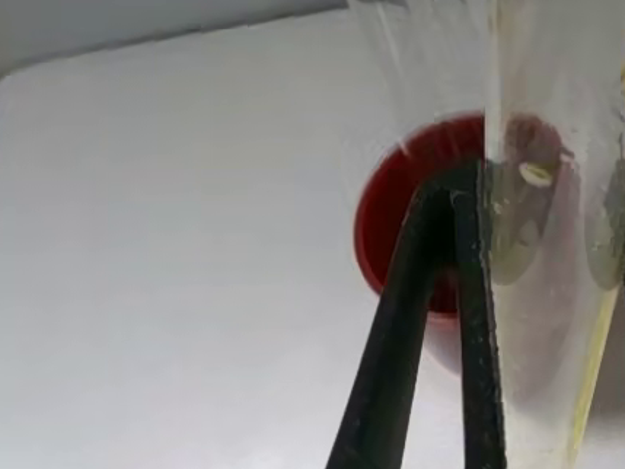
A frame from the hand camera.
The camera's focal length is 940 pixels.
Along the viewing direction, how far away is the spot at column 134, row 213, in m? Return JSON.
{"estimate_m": 0.506}

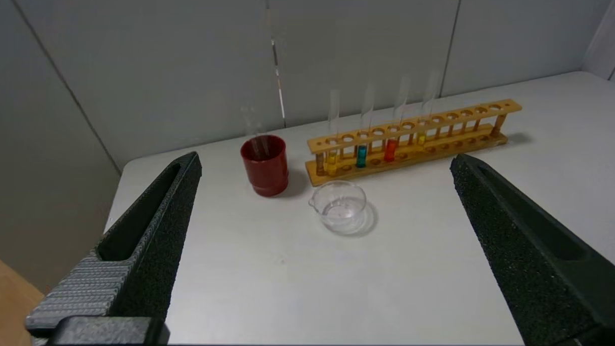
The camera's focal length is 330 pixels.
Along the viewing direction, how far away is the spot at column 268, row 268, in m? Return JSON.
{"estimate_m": 0.486}

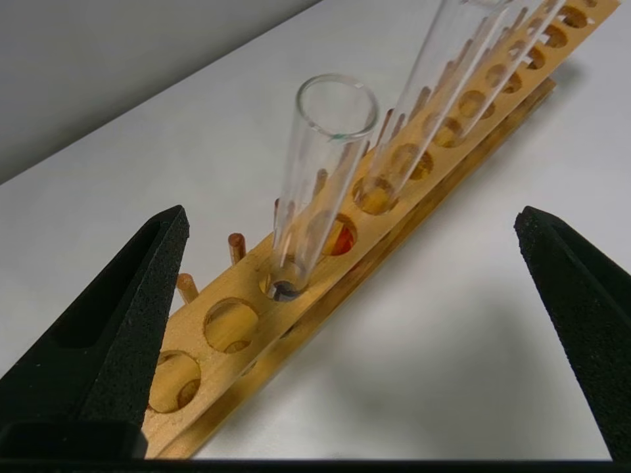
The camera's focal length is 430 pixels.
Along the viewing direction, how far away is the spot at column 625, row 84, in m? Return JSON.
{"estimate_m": 0.397}

